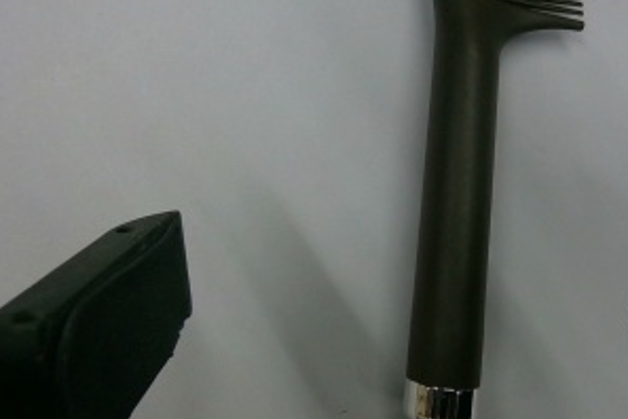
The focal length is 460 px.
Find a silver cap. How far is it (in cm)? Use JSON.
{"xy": [438, 403], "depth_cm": 11.0}
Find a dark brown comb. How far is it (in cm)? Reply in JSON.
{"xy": [457, 208], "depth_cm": 11.8}
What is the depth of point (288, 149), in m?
0.132
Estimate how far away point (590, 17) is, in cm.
14.2
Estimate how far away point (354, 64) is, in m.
0.136
